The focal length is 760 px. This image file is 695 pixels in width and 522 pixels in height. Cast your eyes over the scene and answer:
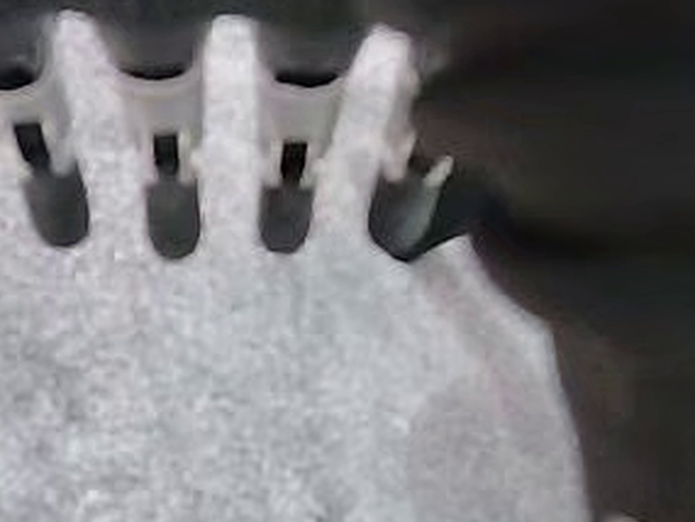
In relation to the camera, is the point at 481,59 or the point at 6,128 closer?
the point at 481,59

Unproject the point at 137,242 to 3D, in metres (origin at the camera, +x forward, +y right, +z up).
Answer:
(0.726, -0.200, 0.018)

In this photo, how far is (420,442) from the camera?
70.8 centimetres

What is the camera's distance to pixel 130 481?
62.0 cm

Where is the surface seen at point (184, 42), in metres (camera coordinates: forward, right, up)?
(0.119, -0.024, 0.032)

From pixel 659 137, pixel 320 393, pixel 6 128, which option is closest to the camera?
pixel 659 137

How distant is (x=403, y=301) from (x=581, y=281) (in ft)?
2.35

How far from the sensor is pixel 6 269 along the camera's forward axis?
0.68m

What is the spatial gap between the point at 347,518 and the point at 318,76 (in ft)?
1.86

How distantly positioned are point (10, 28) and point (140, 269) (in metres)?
0.62

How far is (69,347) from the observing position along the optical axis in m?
0.66

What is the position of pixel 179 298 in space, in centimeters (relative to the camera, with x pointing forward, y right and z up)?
(71.1, -15.7, -3.5)

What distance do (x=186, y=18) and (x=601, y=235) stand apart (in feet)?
0.22

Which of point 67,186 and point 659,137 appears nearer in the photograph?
point 659,137

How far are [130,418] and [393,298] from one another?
283mm

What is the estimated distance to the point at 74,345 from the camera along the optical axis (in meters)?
0.66

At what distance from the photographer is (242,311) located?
722 millimetres

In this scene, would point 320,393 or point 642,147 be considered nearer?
point 642,147

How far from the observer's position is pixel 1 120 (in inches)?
5.62

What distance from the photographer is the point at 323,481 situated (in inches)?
26.13

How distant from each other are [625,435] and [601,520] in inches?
0.80

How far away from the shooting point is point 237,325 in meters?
0.71

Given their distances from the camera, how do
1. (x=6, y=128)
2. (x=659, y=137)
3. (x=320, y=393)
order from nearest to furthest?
1. (x=659, y=137)
2. (x=6, y=128)
3. (x=320, y=393)
